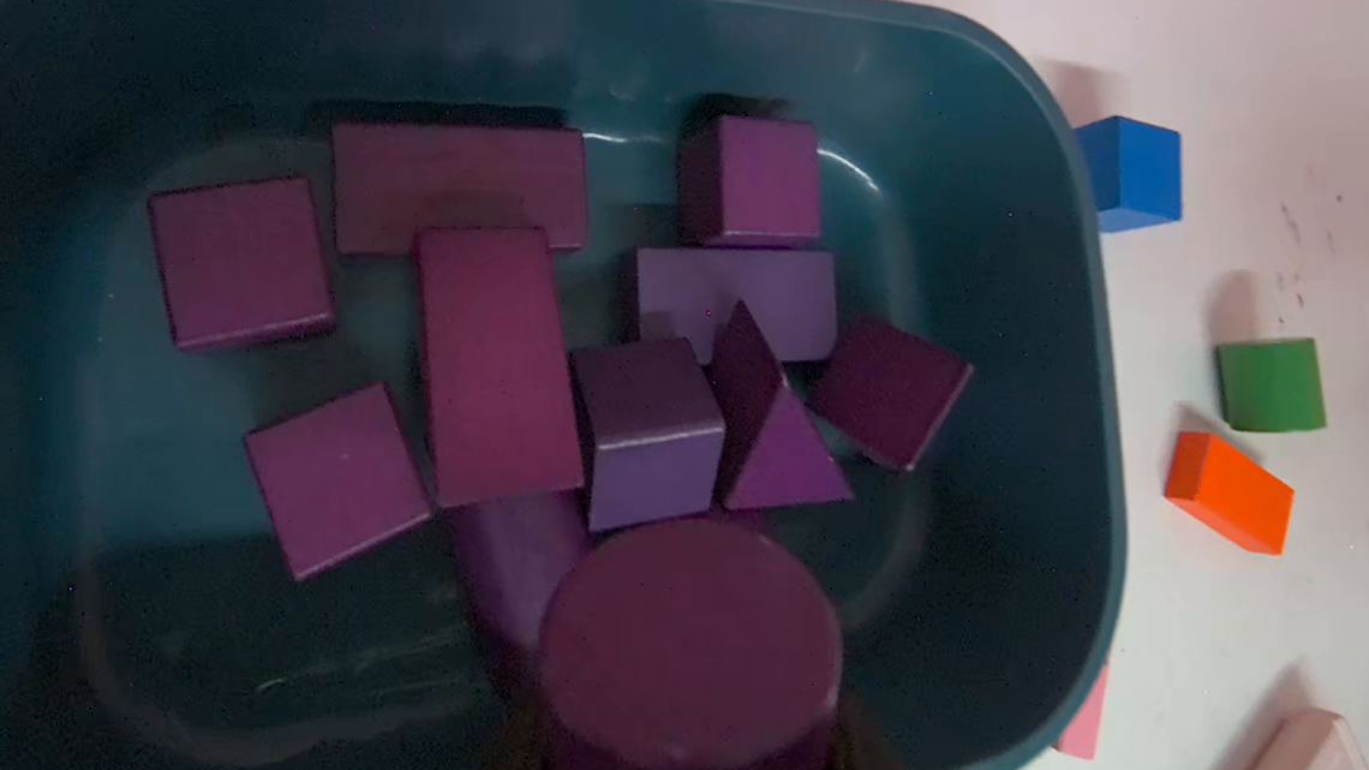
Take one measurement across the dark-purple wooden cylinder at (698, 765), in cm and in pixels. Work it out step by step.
Real span: about 2.4 cm
Edge pixels: (548, 765), (825, 765)
Span in the image = 825 - 548 = 277 px
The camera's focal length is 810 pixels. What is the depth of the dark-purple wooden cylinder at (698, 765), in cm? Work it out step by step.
Depth = focal length * real span / span in the image = 810 * 2.4 / 277 = 7.0 cm
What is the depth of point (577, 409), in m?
0.18
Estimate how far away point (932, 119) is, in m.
0.22
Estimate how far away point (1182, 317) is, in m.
0.30
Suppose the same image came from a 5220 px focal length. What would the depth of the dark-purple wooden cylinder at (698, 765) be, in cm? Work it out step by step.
Depth = focal length * real span / span in the image = 5220 * 2.4 / 277 = 45.2 cm
